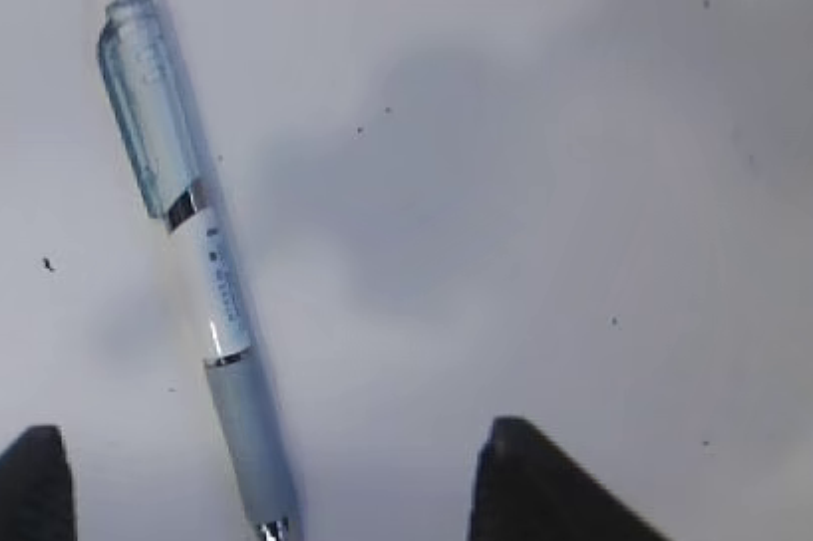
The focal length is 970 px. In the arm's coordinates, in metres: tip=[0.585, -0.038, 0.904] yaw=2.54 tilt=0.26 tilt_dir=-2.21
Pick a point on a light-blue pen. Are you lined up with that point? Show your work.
Light-blue pen: pixel (193, 235)
Spot straight below the gripper: (252, 272)
Offset right in the picture ~ -0.014 m
Offset up in the picture ~ 0.010 m
Picture right, in the arm's axes = (cos(yaw), sin(yaw)) = (cos(2.54), sin(2.54)) = (-0.824, 0.566)
Picture up, in the arm's axes = (-sin(yaw), cos(yaw)) = (-0.566, -0.824)
Move = offset right * picture right + offset up * picture up = -0.014 * (-0.824, 0.566) + 0.010 * (-0.566, -0.824) = (0.006, -0.016) m
Goal = tip + move = (0.585, -0.038) + (0.006, -0.016) = (0.591, -0.054) m
Length of the move = sqrt(0.006**2 + (-0.016)**2) = 0.017 m
Lined up (within 0.02 m)? 0.017 < 0.02, so yes
